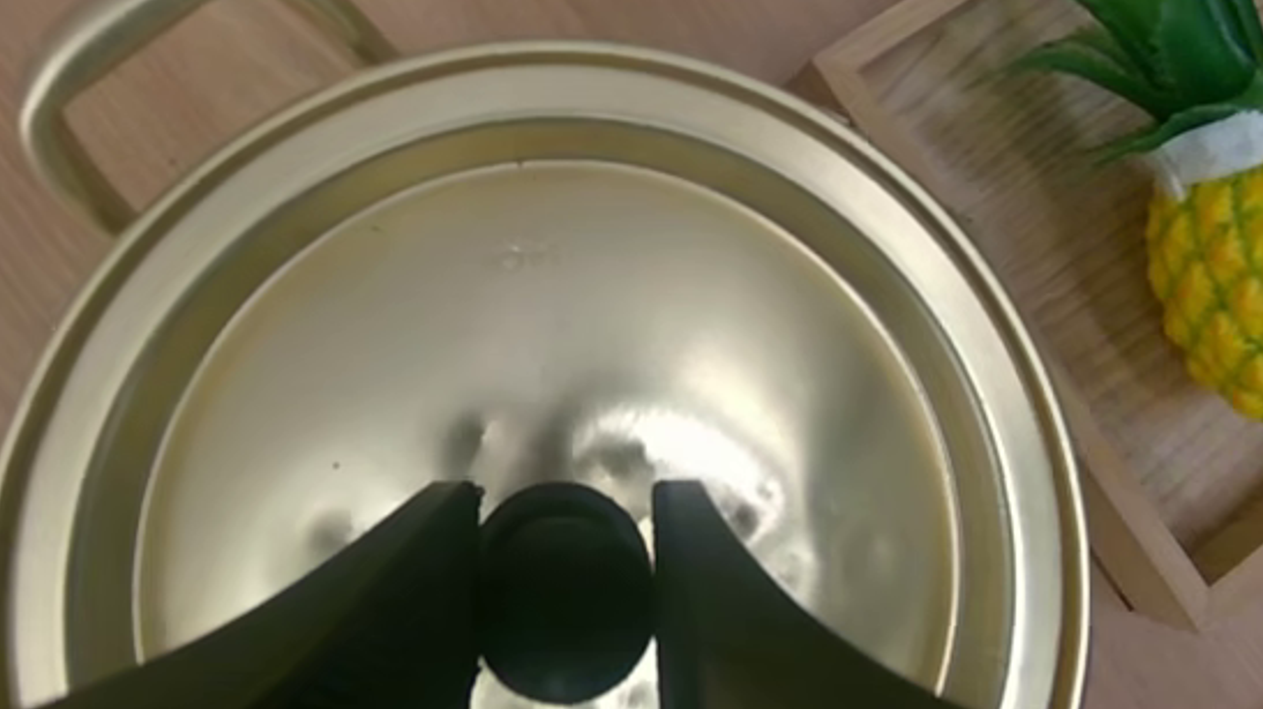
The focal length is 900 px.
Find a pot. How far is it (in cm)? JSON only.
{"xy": [504, 269], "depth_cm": 14.8}
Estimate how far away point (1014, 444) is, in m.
0.15
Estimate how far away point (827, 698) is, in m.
0.07
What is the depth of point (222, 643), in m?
0.08
